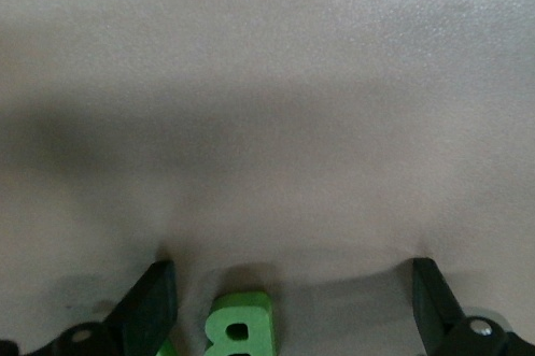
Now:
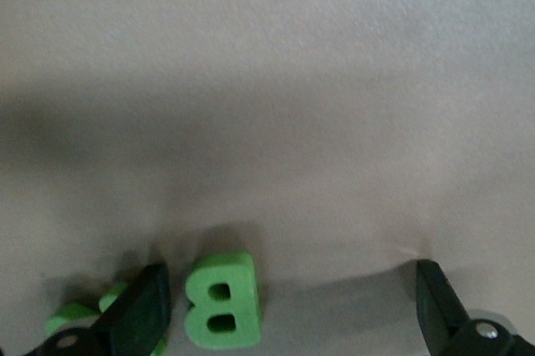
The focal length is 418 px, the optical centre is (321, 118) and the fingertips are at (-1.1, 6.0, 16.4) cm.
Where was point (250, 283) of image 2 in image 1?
[267, 323]
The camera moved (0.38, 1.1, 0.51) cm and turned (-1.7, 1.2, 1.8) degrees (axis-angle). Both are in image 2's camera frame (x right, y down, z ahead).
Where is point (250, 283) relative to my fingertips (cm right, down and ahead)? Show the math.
In image 1: (267, 323)
Lens distortion: small
Without the rotation = (267, 323) rotated by (1.7, -1.2, -1.8) degrees = (265, 310)
Shift in y = 310 − 283 = 27 px
Pixels from centre = 310 − 118 = 192 px
Depth = (focal length × move down − pixels from centre × move ahead) / shift = (418 × 1.1 − 192 × 0.51) / 27 = (459.8 − 97.92) / 27 = 361.88 / 27 = 13.4 cm
Right of the camera = (x − centre x) × depth / focal length = (250 − 321) × 13.4 / 418 = -2.3 cm
Down from the camera = (y − centre y) × depth / focal length = (283 − 118) × 13.4 / 418 = 5.3 cm
Offset = (right, down, depth) − fingertips = (-2.3, 5.3, 13.4) − (-1.1, 6.0, 16.4) = (-1.2, -0.7, -3.0) cm
Is that point where the fingertips would close? maybe
